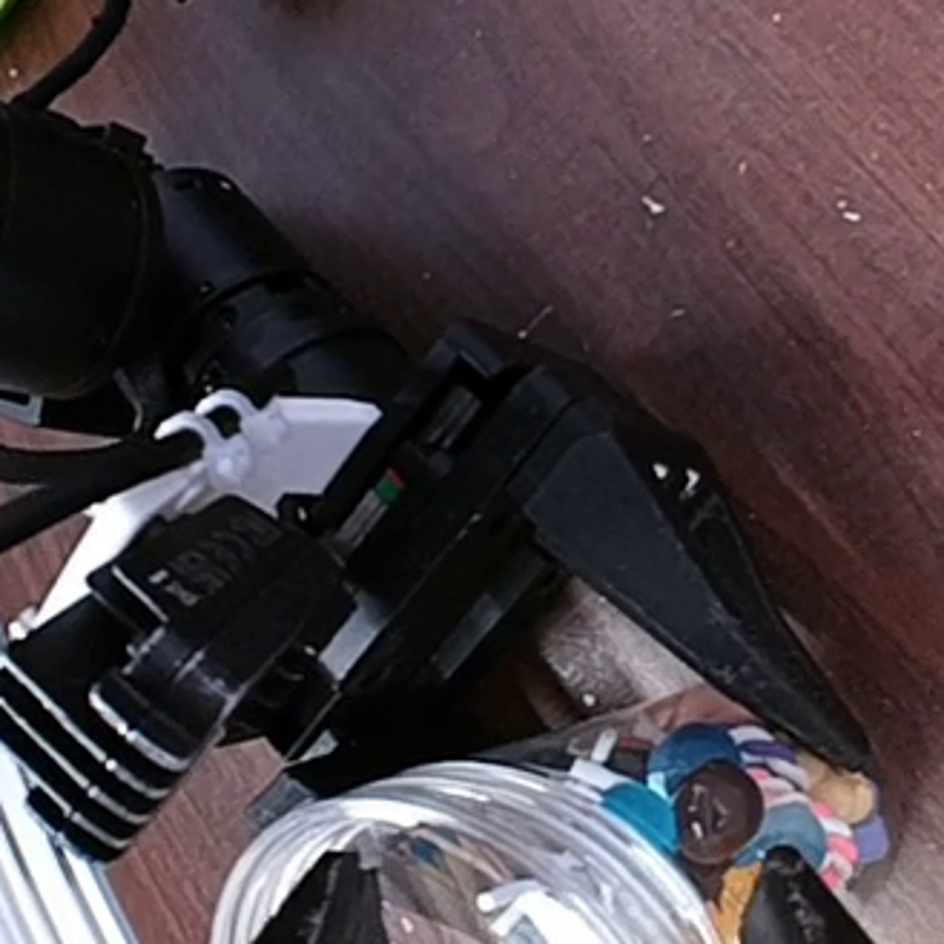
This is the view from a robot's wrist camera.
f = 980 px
Query: Report the distance the jar lies ahead of the fingertips along the gripper's heading.
Result: 9 mm
